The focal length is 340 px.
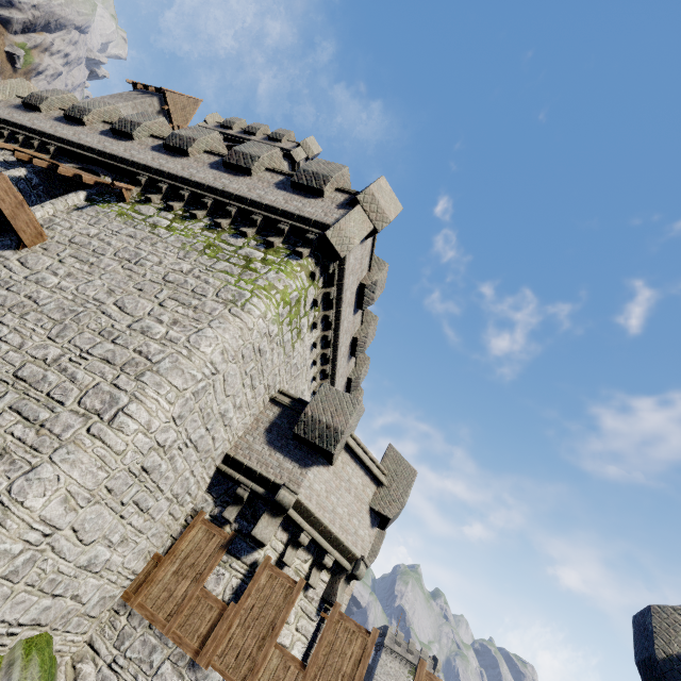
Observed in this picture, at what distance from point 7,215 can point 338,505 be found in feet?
38.1

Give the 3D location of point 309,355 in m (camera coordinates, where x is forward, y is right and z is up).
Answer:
(12.38, -1.14, -0.56)

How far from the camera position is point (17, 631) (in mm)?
5395

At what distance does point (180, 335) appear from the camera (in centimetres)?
750

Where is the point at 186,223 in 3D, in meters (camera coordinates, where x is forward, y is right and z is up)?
(10.75, -4.85, 3.68)

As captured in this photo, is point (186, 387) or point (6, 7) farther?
point (6, 7)

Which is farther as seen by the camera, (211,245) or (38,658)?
(211,245)

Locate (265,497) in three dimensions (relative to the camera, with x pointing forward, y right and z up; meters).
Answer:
(8.82, -1.94, -4.07)

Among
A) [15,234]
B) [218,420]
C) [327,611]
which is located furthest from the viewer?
[327,611]

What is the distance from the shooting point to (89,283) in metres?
8.50

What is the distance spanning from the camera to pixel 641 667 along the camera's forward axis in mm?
9414

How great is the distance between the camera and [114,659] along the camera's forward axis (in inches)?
272

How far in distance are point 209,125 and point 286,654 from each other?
3583cm

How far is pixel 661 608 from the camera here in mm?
9477

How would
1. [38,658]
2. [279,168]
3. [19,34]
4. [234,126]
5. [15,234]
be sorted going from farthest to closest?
[19,34], [234,126], [279,168], [15,234], [38,658]

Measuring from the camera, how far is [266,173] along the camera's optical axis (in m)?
12.6

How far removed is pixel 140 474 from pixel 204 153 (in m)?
12.3

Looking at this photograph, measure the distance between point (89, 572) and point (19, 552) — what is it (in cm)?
189

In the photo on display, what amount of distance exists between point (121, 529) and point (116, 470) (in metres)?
1.65

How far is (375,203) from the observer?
37.0 feet

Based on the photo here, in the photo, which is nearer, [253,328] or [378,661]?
[253,328]

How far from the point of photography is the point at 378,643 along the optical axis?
69.6 m

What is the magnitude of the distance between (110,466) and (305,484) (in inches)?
189
